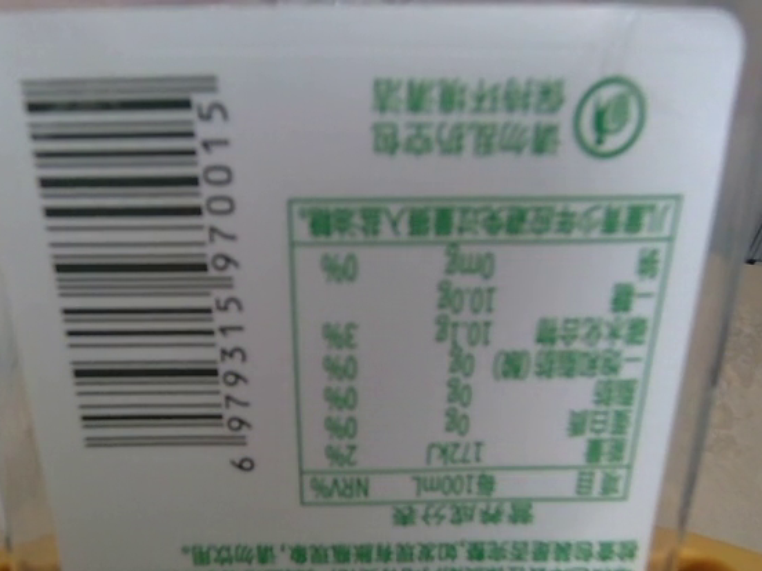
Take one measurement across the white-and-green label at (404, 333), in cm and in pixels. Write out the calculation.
Actual size ≈ 5.3 cm
Opposite edges: (17, 333), (689, 333)
Size in pixels = 689 - 17 = 672 px
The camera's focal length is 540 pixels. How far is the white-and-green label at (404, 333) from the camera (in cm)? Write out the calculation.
Depth = focal length * actual size / size in pixels = 540 * 5.3 / 672 = 4.3 cm
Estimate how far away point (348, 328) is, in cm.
4.2
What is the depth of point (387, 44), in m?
0.04
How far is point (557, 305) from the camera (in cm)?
4.1
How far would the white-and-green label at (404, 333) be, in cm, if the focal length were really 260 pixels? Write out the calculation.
Depth = focal length * actual size / size in pixels = 260 * 5.3 / 672 = 2.1 cm
